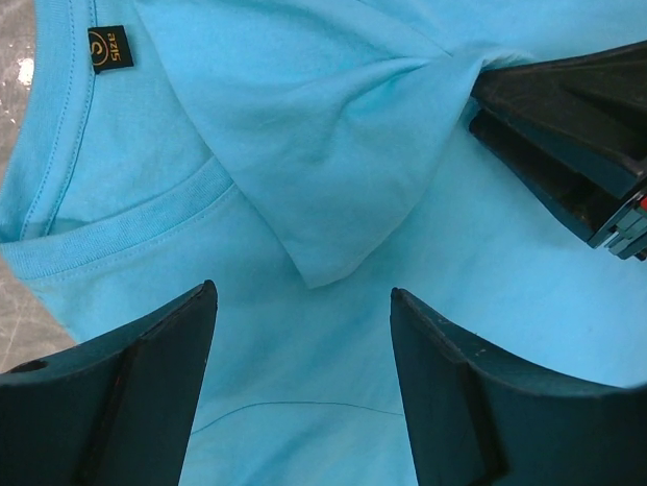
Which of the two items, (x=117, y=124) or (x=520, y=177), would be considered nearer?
(x=117, y=124)

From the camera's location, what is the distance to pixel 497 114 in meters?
0.178

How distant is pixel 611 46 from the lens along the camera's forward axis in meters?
0.235

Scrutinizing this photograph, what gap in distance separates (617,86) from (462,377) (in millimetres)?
143

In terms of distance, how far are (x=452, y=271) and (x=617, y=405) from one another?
0.207 meters

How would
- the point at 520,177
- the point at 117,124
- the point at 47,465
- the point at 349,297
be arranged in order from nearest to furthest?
the point at 47,465, the point at 117,124, the point at 520,177, the point at 349,297

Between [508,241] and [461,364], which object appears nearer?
[461,364]

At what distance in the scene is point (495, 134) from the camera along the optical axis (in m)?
0.205

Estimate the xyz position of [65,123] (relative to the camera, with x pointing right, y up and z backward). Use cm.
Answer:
(-11.2, 5.2, -17.5)

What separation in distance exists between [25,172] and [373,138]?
0.520 ft

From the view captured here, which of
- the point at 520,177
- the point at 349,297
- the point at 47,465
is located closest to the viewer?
the point at 47,465

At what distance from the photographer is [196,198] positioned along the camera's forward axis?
19.6 centimetres

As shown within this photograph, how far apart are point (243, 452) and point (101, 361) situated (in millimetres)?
184

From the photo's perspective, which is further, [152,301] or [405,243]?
[405,243]

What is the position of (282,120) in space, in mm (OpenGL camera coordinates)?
(-20, 60, -199)

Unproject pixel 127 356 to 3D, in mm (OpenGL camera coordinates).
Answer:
(-41, -23, -83)

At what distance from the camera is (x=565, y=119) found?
15.8 centimetres

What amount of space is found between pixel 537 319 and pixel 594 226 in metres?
0.103

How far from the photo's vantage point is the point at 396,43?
19.9cm

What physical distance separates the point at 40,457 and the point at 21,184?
0.508 feet

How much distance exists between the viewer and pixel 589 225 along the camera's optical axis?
7.23 inches

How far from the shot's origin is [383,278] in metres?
0.231

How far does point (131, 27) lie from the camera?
0.572 ft
